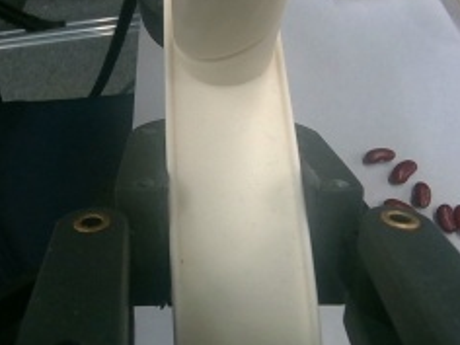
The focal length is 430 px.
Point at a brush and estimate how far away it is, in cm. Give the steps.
Position in the image: (242, 238)
Opposite edges: (166, 162), (297, 157)
Size in the image = √((297 - 166)² + (162 - 157)²) = 131 px
Physical size ≈ 2.6 cm
Depth = focal length · physical size / size in the image = 430 · 2.6 / 131 = 8.5 cm
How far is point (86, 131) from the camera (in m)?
0.351
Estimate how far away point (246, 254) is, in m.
0.078
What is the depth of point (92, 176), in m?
0.331
